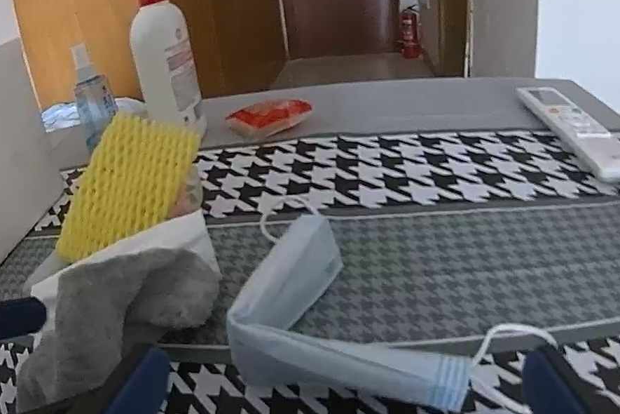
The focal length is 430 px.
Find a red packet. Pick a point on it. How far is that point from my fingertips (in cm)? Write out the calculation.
Where the fingertips would meet: pixel (347, 342), depth ≈ 12.9 cm
Red packet: pixel (270, 114), depth ≈ 38.5 cm
Ahead = object depth − fingertip depth = 38.5 − 12.9 = 25.6 cm
Right of the fingertips ≈ -6.9 cm
Down from the fingertips ≈ -13.7 cm
Total distance = √(ahead² + right² + down²) = √(25.6² + (-6.9)² + (-13.7)²) = 29.8 cm
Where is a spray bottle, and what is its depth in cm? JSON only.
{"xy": [91, 97], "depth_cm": 38.7}
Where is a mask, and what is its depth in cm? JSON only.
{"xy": [315, 342], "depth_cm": 14.5}
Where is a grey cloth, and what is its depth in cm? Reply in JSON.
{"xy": [112, 314], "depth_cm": 16.0}
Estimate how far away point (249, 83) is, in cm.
254.0
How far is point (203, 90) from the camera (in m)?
1.806
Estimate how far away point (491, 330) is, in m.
0.189
